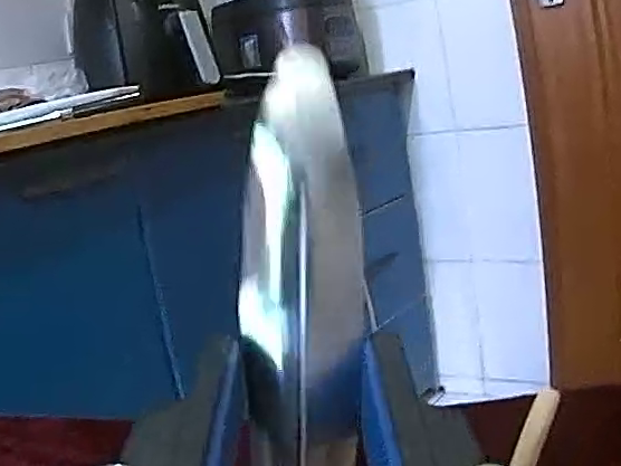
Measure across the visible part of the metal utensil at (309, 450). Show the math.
Actual size: about 1.8 cm
Edges: (252, 452), (355, 450)
Size in the image = sqrt((355 - 252)^2 + (452 - 450)^2) = 103 px
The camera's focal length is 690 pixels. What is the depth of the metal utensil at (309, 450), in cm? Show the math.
Distance = focal length * actual size / size in the image = 690 * 1.8 / 103 = 12.1 cm
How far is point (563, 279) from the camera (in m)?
1.294
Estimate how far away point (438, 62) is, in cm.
144.8
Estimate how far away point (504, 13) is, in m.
1.337
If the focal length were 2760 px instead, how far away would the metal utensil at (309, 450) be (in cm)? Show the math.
Distance = focal length * actual size / size in the image = 2760 * 1.8 / 103 = 48.2 cm
